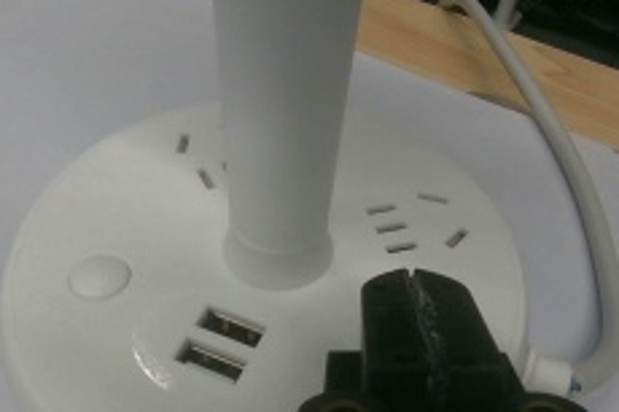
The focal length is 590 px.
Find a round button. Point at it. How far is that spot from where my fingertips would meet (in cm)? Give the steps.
Where the fingertips would meet: pixel (397, 324), depth ≈ 11.2 cm
Round button: pixel (100, 278), depth ≈ 12.3 cm
Ahead = object depth − fingertip depth = 12.3 − 11.2 = 1.1 cm
Right of the fingertips ≈ -6.2 cm
Down from the fingertips ≈ -0.9 cm
Straight-line distance = √(ahead² + right² + down²) = √(1.1² + (-6.2)² + (-0.9)²) = 6.4 cm
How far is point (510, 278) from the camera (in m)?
0.137
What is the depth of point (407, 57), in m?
0.284
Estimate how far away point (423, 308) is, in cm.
9.3
